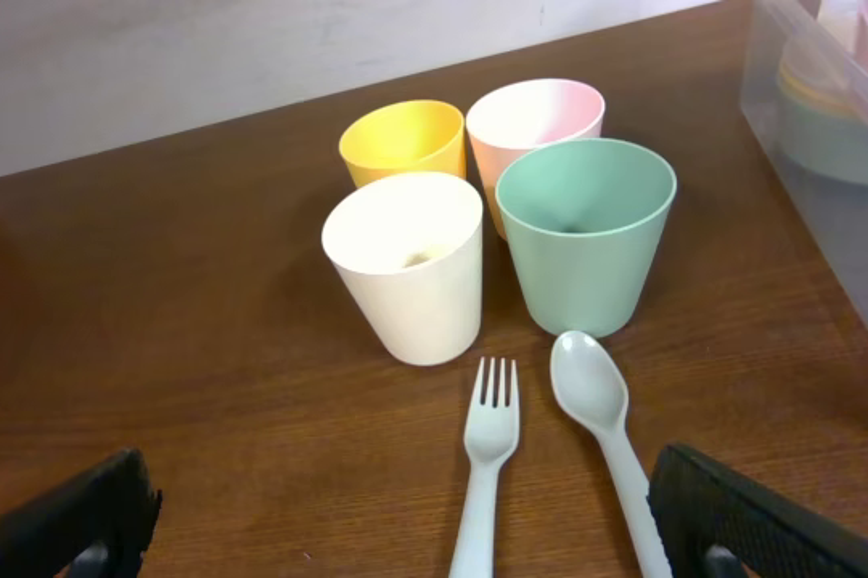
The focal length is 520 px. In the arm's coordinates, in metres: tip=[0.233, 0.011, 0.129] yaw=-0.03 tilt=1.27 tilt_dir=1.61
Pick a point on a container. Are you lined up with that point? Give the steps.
Container: pixel (836, 129)
Where the gripper would land if it went straight down: below the image
Gap right in the image ≈ 0.211 m
Gap up in the image ≈ 0.208 m
Image right, in the arm's axes = (cos(yaw), sin(yaw)) = (cos(-0.03), sin(-0.03)) = (1.000, -0.030)
Image up, in the arm's axes = (-sin(yaw), cos(yaw)) = (0.030, 1.000)
Move = gap right × image right + gap up × image up = 0.211 × (1.000, -0.030) + 0.208 × (0.030, 1.000) = (0.217, 0.202) m
Target = tip + move = (0.233, 0.011) + (0.217, 0.202) = (0.450, 0.213) m
Length of the move = √(0.217² + 0.202²) = 0.296 m
Lined up (within 0.02 m)? 0.296 ≥ 0.02, so no
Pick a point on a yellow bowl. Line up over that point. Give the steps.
Yellow bowl: pixel (404, 138)
Where the gripper would land if it went straight down: below the image
Gap right in the image ≈ -0.019 m
Gap up in the image ≈ 0.275 m
Image right, in the arm's axes = (cos(yaw), sin(yaw)) = (cos(-0.03), sin(-0.03)) = (1.000, -0.030)
Image up, in the arm's axes = (-sin(yaw), cos(yaw)) = (0.030, 1.000)
Move = gap right × image right + gap up × image up = -0.019 × (1.000, -0.030) + 0.275 × (0.030, 1.000) = (-0.011, 0.276) m
Target = tip + move = (0.233, 0.011) + (-0.011, 0.276) = (0.222, 0.287) m
Length of the move = √((-0.011)² + 0.276²) = 0.276 m
Lined up already (within 0.02 m)? 0.276 ≥ 0.02, so no
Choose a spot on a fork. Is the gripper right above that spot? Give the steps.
Fork: pixel (494, 416)
Where the gripper would land if it went straight down: below the image
Gap right in the image ≈ 0.013 m
Gap up in the image ≈ 0.095 m
Image right, in the arm's axes = (cos(yaw), sin(yaw)) = (cos(-0.03), sin(-0.03)) = (1.000, -0.030)
Image up, in the arm's axes = (-sin(yaw), cos(yaw)) = (0.030, 1.000)
Move = gap right × image right + gap up × image up = 0.013 × (1.000, -0.030) + 0.095 × (0.030, 1.000) = (0.016, 0.095) m
Target = tip + move = (0.233, 0.011) + (0.016, 0.095) = (0.249, 0.106) m
Length of the move = √(0.016² + 0.095²) = 0.096 m
Lined up (within 0.02 m)? 0.096 ≥ 0.02, so no
